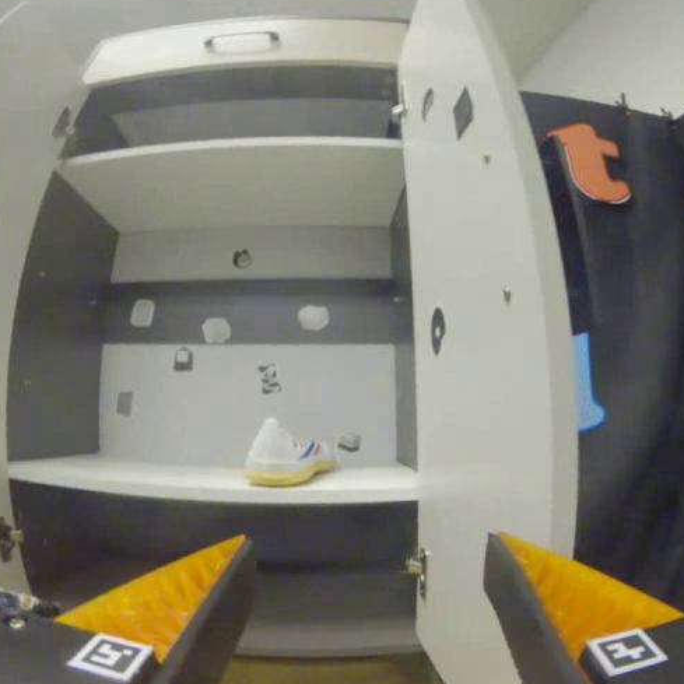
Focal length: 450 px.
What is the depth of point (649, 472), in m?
0.835
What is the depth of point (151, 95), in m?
0.528
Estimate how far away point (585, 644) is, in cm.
6.8
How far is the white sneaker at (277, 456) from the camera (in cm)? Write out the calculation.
Physical span: about 7.1 cm
Opposite edges: (252, 445), (315, 473)
Span in pixels = sqrt((315 - 252)^2 + (473 - 445)^2) = 69 px
Depth = focal length * physical span / span in pixels = 450 * 7.1 / 69 = 46.3 cm
